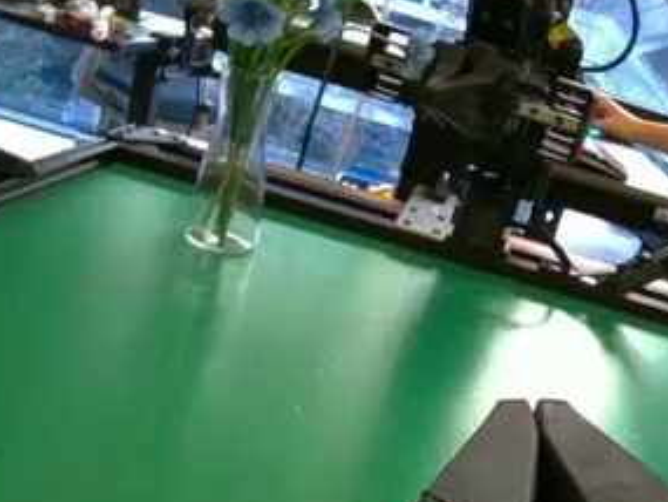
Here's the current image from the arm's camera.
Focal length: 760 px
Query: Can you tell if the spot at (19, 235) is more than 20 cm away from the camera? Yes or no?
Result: yes
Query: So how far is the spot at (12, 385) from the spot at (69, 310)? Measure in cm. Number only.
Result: 8.6
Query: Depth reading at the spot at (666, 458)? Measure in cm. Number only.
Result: 47.5
